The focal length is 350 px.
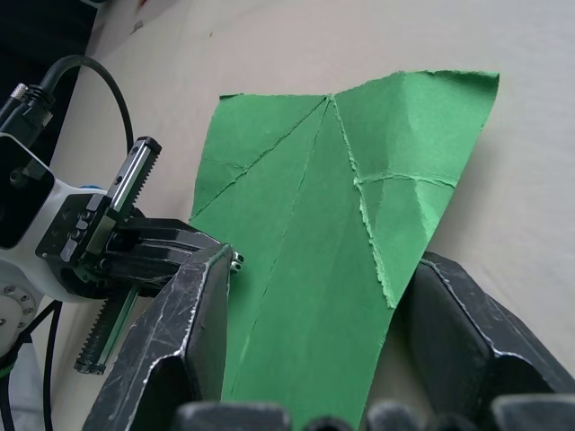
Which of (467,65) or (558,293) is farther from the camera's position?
(467,65)

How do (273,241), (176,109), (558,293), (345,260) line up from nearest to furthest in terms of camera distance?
(558,293), (345,260), (273,241), (176,109)

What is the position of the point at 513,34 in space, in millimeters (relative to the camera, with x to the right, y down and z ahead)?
(64, -51, 99)

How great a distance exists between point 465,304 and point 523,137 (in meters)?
0.051

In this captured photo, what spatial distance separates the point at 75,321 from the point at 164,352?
0.265 meters

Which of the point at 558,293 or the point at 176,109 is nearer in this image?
the point at 558,293

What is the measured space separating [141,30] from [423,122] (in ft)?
1.329

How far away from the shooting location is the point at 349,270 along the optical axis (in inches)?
3.76

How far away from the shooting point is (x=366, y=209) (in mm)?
95

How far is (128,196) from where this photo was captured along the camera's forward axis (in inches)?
6.63

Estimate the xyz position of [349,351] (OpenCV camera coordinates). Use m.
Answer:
(0.016, 0.035, 0.087)

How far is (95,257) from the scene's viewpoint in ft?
0.536

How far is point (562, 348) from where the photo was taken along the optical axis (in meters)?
0.073

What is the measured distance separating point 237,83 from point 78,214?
10.8 centimetres

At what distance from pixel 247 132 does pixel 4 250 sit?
13.3cm

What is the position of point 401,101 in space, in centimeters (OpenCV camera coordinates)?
(3.1, -3.0, 9.5)

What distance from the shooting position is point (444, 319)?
72mm

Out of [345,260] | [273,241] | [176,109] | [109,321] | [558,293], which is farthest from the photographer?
[176,109]

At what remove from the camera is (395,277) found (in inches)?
3.28

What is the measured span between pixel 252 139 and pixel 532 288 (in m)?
0.113

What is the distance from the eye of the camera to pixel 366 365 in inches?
3.28

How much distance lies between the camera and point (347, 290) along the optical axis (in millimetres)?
94

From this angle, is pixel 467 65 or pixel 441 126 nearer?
pixel 441 126
